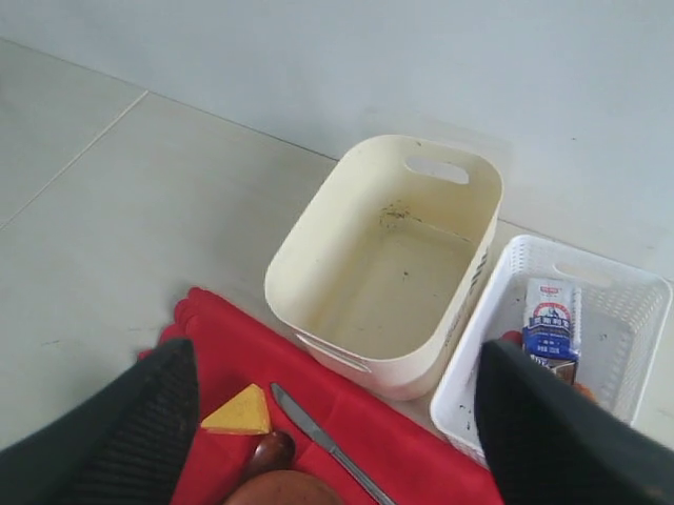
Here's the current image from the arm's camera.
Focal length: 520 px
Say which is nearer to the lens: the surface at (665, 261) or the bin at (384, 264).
Of the bin at (384, 264) and the surface at (665, 261), the one nearer the lens is the surface at (665, 261).
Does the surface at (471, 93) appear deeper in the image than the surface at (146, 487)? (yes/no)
Yes
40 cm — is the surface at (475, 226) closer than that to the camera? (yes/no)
No
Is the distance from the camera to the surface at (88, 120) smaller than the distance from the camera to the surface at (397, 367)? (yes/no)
No
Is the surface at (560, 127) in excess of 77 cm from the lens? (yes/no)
No
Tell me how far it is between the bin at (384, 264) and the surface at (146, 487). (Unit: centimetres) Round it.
The distance of the bin at (384, 264) from the surface at (146, 487) is about 56 cm.
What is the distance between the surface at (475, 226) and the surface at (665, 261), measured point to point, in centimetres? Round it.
The surface at (475, 226) and the surface at (665, 261) are 19 cm apart.
